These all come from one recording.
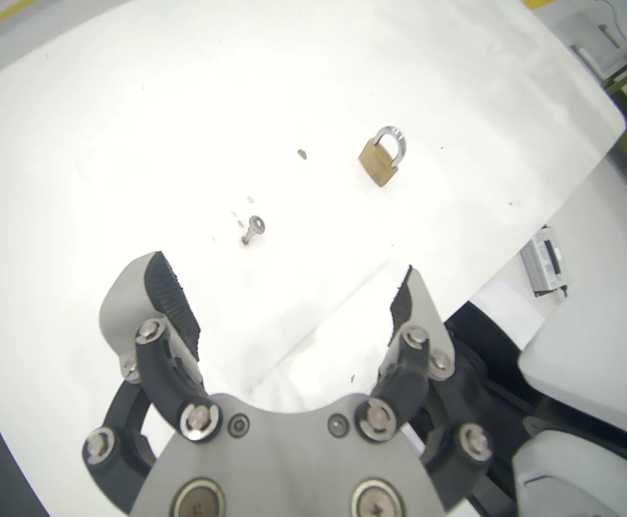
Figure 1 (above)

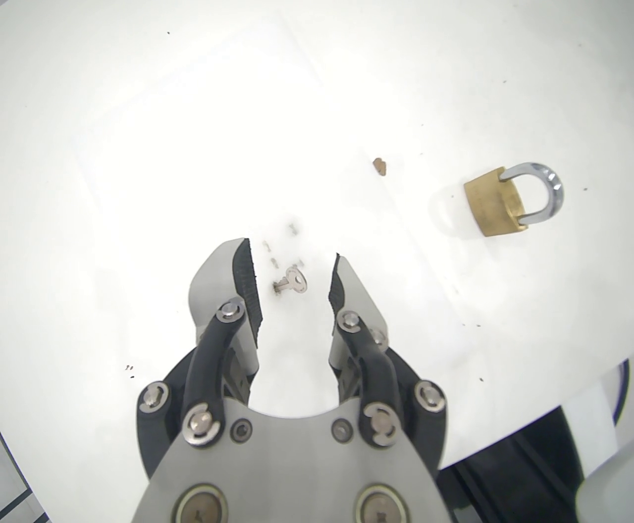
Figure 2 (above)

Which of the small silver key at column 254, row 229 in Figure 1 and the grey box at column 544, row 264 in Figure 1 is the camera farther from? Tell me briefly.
The grey box is the farther one.
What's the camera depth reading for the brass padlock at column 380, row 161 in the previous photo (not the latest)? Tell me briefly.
It's 24.4 cm away.
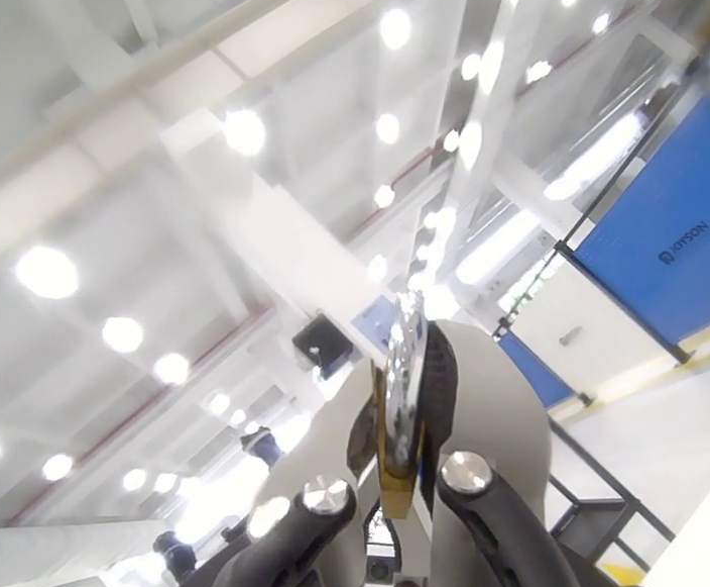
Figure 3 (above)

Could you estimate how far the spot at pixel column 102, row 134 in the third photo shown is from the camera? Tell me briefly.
It's about 289.4 cm away.
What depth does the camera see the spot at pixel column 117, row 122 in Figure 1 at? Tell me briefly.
It's 25.5 cm away.
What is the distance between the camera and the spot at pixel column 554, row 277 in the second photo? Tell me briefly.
Approximately 17.9 cm.
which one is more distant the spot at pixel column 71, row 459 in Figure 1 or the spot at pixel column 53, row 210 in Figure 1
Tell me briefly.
The spot at pixel column 53, row 210 in Figure 1 is further away.
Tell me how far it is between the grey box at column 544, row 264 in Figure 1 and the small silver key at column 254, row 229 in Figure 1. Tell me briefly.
It's about 110.5 cm.
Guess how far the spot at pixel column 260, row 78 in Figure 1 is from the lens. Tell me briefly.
The spot at pixel column 260, row 78 in Figure 1 sits about 28.1 cm away.
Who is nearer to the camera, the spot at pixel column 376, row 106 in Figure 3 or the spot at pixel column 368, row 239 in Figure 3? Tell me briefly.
The nearer one is the spot at pixel column 376, row 106 in Figure 3.
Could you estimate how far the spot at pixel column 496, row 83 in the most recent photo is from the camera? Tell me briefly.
It's about 443.7 cm away.
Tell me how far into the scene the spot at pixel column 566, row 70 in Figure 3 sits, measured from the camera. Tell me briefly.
Depth: 514.9 cm.
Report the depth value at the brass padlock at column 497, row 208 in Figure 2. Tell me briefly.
I'd say 15.6 cm.
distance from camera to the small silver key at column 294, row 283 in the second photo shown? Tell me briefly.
17.5 cm, roughly.
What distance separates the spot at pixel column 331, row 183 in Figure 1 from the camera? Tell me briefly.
26.5 cm or so.
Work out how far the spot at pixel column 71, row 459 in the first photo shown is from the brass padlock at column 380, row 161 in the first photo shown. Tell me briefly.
I get 43.0 cm.
